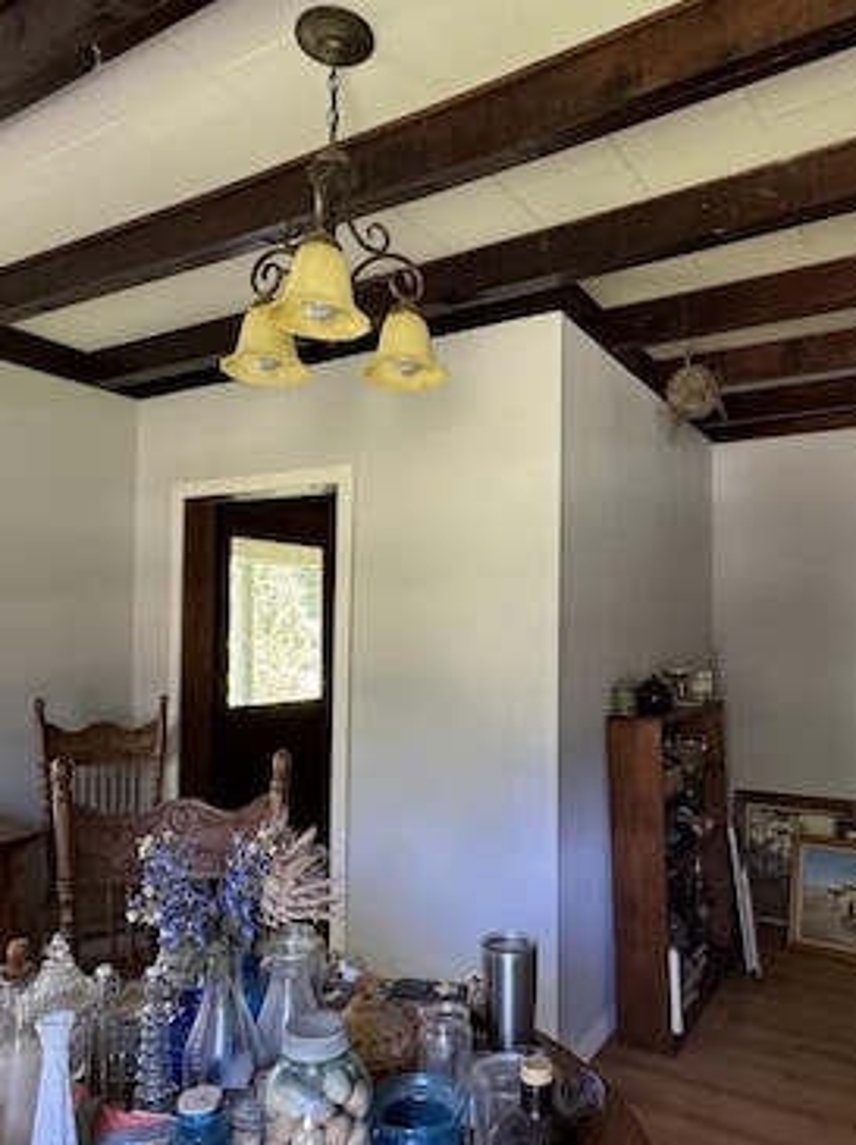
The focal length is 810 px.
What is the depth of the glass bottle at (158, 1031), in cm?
120.1
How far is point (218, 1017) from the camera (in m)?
1.190
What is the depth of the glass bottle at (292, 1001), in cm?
123.2
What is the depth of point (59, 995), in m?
1.261
